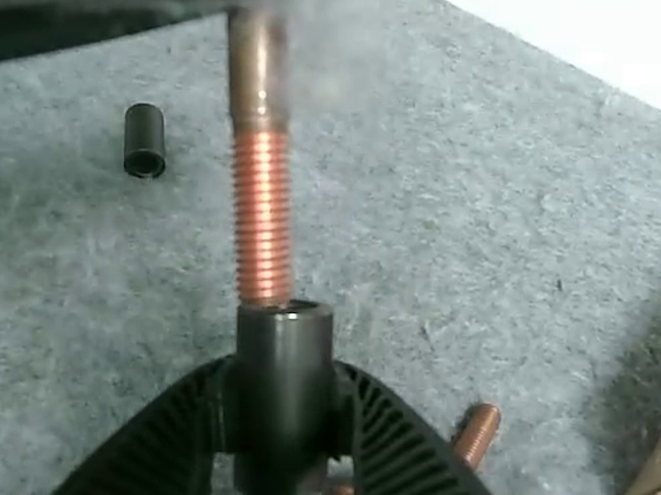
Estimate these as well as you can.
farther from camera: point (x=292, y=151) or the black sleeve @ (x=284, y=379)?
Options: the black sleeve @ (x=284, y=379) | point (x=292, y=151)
point (x=292, y=151)

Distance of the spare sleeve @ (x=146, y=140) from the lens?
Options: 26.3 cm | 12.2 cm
26.3 cm

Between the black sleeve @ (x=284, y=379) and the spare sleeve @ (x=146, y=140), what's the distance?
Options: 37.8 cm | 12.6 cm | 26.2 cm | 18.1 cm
18.1 cm

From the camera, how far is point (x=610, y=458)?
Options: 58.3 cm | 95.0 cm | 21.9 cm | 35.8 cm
21.9 cm

